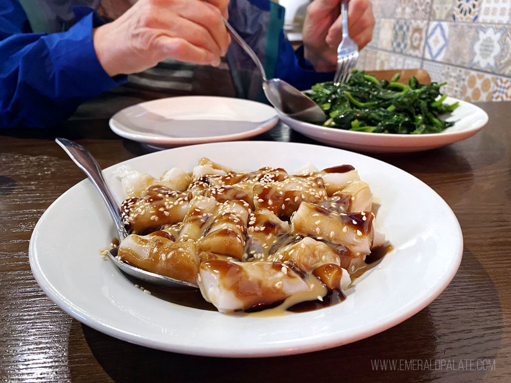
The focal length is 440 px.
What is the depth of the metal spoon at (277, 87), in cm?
48.4
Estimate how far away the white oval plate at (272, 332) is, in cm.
19.7
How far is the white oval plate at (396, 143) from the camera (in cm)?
39.9
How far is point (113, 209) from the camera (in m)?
0.296
